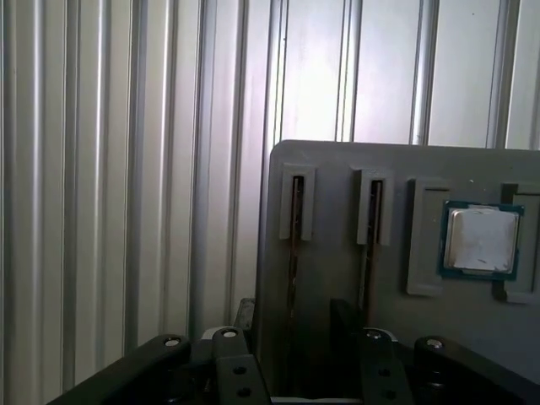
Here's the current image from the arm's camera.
> Could a parallel gripper set to 0.08 m close around the square silver processor?
Yes
> Give me the depth of the square silver processor. Report lengths in m. A rough figure will do.
0.16
